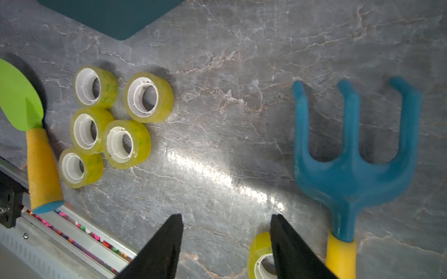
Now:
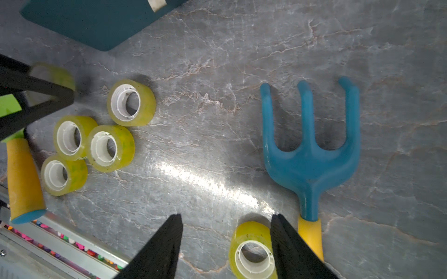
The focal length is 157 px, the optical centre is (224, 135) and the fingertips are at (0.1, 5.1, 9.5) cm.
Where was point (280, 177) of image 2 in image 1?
[311, 189]
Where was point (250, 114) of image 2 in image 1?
[279, 115]
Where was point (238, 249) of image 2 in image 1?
[259, 260]
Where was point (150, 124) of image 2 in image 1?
[168, 121]
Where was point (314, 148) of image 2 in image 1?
[356, 161]
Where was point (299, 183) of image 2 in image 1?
[334, 199]
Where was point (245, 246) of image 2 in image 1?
[266, 259]
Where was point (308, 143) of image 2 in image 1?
[349, 155]
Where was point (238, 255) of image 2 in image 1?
[258, 267]
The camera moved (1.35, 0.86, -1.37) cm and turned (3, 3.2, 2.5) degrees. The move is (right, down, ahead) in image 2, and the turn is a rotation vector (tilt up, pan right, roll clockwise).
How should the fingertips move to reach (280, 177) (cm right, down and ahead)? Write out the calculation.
Match in image 1: (311, 189)
Lens distortion: small
Corrected for the turn = (311, 189) rotated by (-3, -3.2, -2.5) degrees = (304, 193)
Disparity in x = 304 − 280 = 24 px
Pixels from centre = 304 − 224 = 80 px
Depth = (focal length × move right − pixels from centre × move ahead) ÷ disparity = (157 × 1.35 − 80 × (-1.37)) ÷ 24 = (211.95 − (-109.6)) ÷ 24 = 321.55 ÷ 24 = 13.4 cm
Right of the camera ≈ 4.8 cm
Down from the camera ≈ 3.3 cm
Offset = (right, down, depth) − fingertips = (4.8, 3.3, 13.4) − (0.1, 5.1, 9.5) = (4.7, -1.8, 3.9) cm
Between the fingers? no
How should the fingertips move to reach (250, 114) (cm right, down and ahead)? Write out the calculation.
Match in image 1: (279, 115)
Lens distortion: small
Corrected for the turn = (279, 115) rotated by (-3, -3.2, -2.5) degrees = (268, 121)
Disparity in x = 268 − 250 = 18 px
Pixels from centre = 268 − 224 = 44 px
Depth = (focal length × move right − pixels from centre × move ahead) ÷ disparity = (157 × 1.35 − 44 × (-1.37)) ÷ 18 = (211.95 − (-60.28)) ÷ 18 = 272.23 ÷ 18 = 15.1 cm
Right of the camera = (x − centre x) × depth ÷ focal length = (250 − 224) × 15.1 ÷ 157 = 2.5 cm
Down from the camera = (y − centre y) × depth ÷ focal length = (114 − 135) × 15.1 ÷ 157 = -2.0 cm
Offset = (right, down, depth) − fingertips = (2.5, -2.0, 15.1) − (0.1, 5.1, 9.5) = (2.4, -7.1, 5.6) cm
Between the fingers? no
